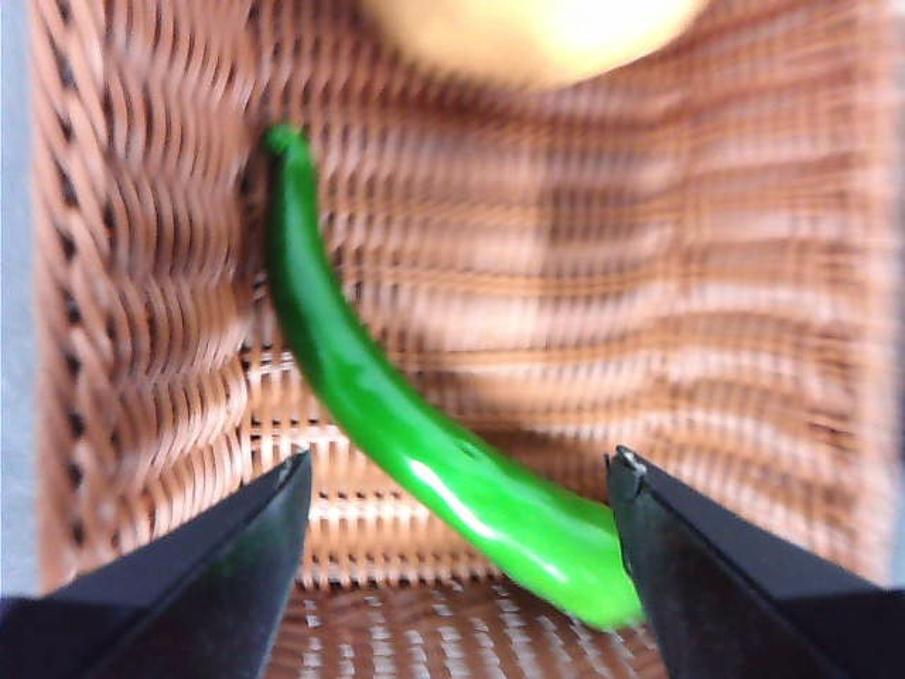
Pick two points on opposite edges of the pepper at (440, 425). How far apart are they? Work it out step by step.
Actual size ~ 15.0 cm
Endpoints: (268, 216), (606, 627)
Apparent size = sqrt((606 - 268)**2 + (627 - 216)**2) = 532 px
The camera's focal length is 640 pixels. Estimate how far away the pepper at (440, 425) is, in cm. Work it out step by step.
Distance from the camera = focal length * actual size / apparent size = 640 * 15.0 / 532 = 18.0 cm
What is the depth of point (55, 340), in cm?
12.2
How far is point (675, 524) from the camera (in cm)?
9.9
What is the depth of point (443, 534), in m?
0.206
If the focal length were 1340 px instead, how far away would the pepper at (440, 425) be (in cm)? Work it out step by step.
Distance from the camera = focal length * actual size / apparent size = 1340 * 15.0 / 532 = 37.8 cm
